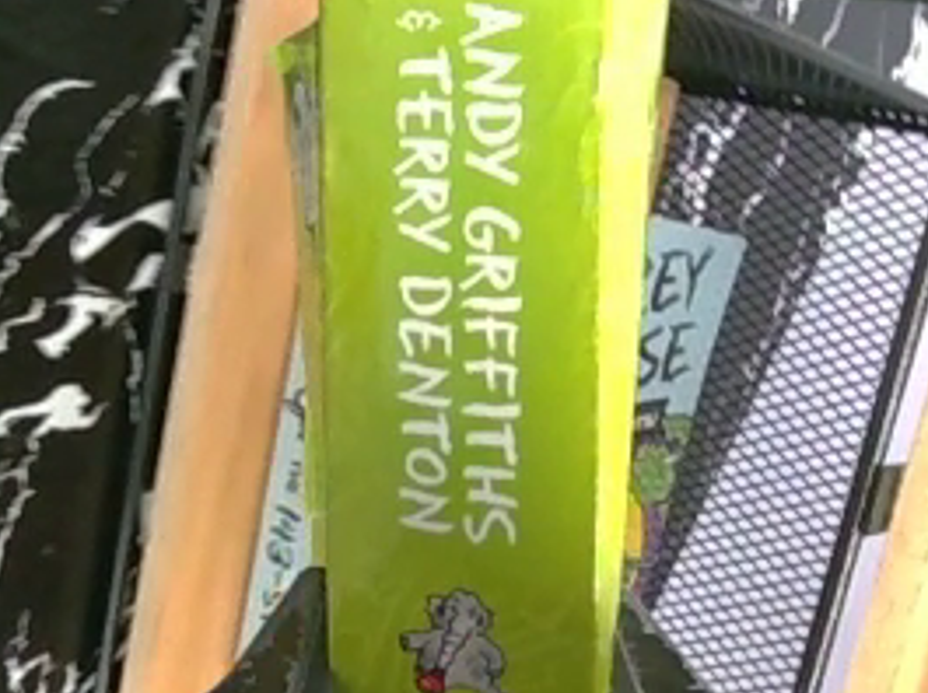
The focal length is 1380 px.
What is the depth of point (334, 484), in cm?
11.1
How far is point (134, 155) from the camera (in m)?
0.270
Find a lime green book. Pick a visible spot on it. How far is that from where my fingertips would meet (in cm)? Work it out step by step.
Where the fingertips would meet: at (470, 603), depth ≈ 14.9 cm
Lime green book: at (492, 40), depth ≈ 10.2 cm
Ahead = object depth - fingertip depth = 10.2 - 14.9 = -4.7 cm
Right of the fingertips ≈ 0.2 cm
Down from the fingertips ≈ -4.8 cm
Distance = √(ahead² + right² + down²) = √((-4.7)² + 0.2² + (-4.8)²) = 6.7 cm
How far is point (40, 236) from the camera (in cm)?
25.9
